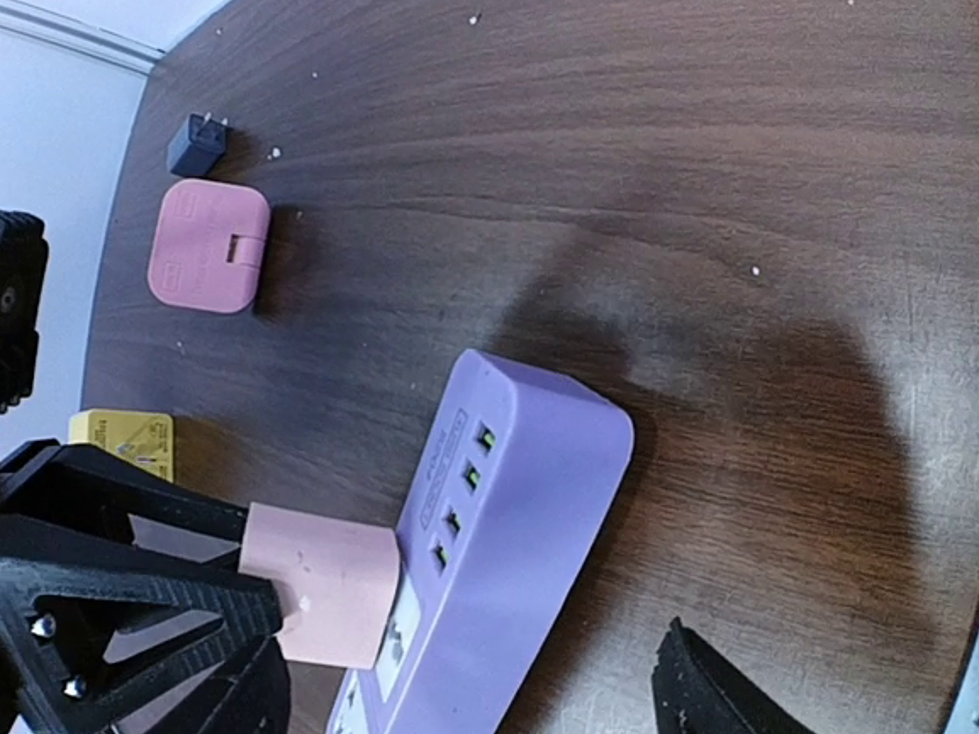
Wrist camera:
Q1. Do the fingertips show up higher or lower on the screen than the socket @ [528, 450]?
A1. In the picture, the fingertips appear lower than the socket @ [528, 450].

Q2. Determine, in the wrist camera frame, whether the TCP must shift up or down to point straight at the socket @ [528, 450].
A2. Go up to aim at the socket @ [528, 450].

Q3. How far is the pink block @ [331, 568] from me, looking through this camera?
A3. Looks like 5.4 in.

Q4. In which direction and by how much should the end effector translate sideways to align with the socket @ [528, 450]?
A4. For the socket @ [528, 450]: 0.5 in to the right.

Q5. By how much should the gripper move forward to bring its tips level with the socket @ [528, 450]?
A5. About 1.6 in, forward only.

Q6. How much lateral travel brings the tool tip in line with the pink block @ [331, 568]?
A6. That's 1.4 in to the left.

